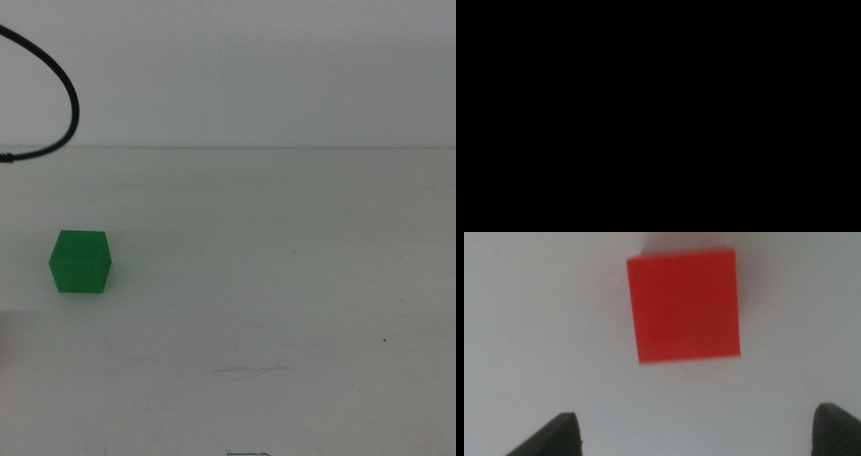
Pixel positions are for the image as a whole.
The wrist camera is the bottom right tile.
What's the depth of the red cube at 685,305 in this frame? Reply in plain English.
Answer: Estimated at 6.8 inches.
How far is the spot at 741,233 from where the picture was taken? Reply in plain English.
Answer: Looks like 8.3 inches.
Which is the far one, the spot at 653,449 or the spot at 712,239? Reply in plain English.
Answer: The spot at 653,449 is the farther one.
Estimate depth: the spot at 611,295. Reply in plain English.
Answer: About 9.0 inches.
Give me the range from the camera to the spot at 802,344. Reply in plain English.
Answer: It's about 8.8 inches away.
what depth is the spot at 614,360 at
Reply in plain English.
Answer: It's about 9.3 inches away.
